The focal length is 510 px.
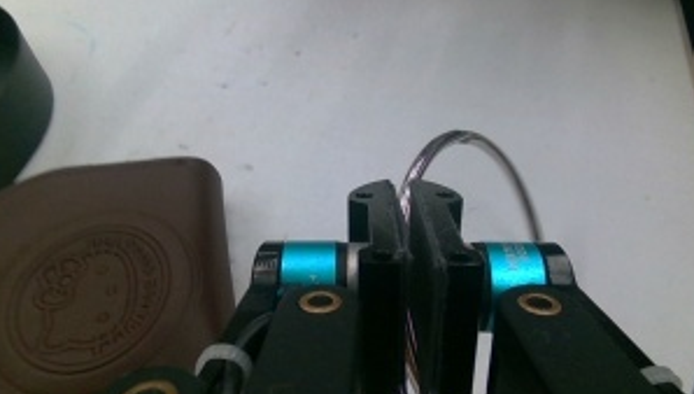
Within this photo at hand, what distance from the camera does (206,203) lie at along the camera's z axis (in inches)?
6.87

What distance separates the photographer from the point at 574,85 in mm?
246

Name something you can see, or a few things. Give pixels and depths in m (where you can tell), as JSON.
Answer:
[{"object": "key ring", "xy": [480, 159]}, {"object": "pouch", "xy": [78, 299], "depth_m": 0.149}]

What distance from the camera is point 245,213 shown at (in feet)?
0.659

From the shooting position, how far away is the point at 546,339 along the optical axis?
66 mm

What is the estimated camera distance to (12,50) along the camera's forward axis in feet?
0.813

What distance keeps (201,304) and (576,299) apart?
10.7 cm

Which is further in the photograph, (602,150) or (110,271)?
(602,150)

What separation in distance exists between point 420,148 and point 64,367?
0.154 meters

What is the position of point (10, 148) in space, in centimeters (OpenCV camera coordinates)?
(-13.9, -2.0, 21.0)

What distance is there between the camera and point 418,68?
254 mm

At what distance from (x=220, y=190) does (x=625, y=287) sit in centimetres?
15.1

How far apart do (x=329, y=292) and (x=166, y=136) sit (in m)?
0.175

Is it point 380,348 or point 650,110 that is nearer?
point 380,348

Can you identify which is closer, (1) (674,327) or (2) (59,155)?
(1) (674,327)

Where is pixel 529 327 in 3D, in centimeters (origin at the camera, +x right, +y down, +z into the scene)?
(2.5, 1.8, 6.9)

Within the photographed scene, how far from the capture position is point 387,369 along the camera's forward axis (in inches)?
3.41

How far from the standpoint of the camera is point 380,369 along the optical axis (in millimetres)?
87
